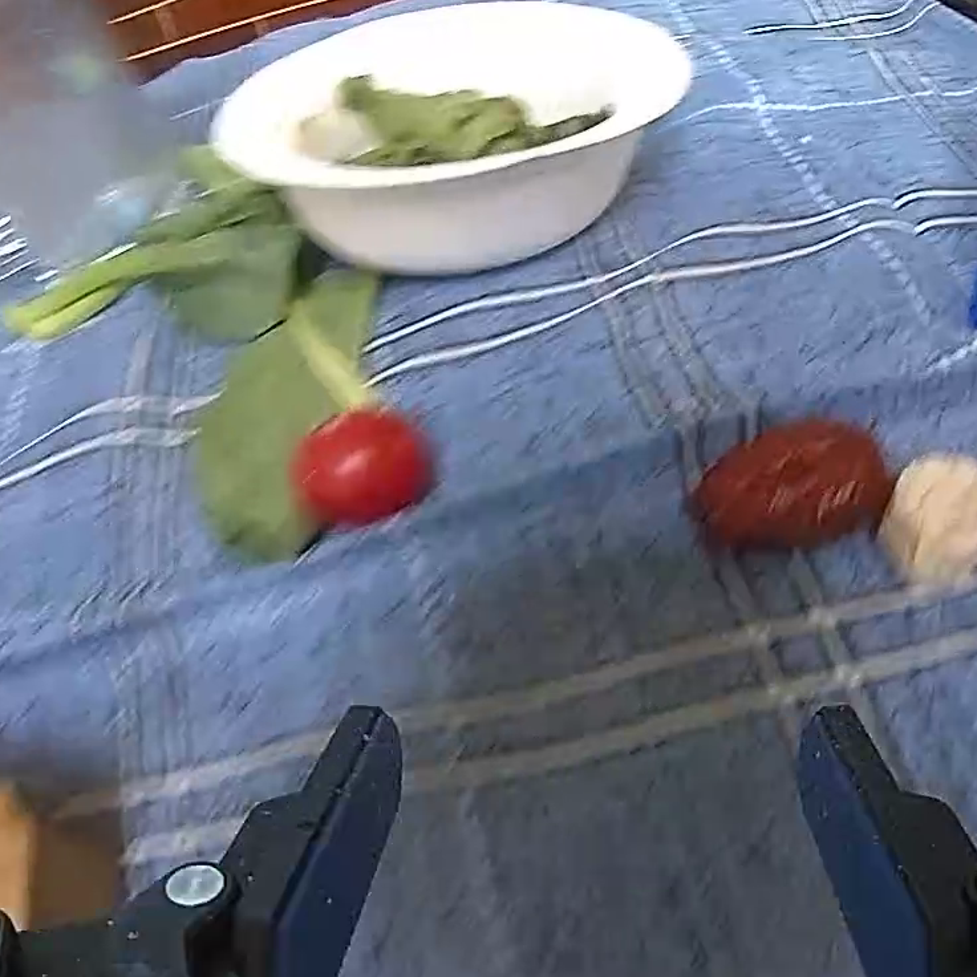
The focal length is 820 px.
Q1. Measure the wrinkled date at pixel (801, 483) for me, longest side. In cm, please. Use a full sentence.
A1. The actual length of the wrinkled date at pixel (801, 483) is close to 4.4cm.

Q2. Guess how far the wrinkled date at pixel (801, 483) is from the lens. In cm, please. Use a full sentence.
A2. Judging by eye, the wrinkled date at pixel (801, 483) is 17.2cm from the camera.

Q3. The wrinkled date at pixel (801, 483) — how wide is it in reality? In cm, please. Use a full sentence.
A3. Edge to edge, the wrinkled date at pixel (801, 483) spans 2.7cm.

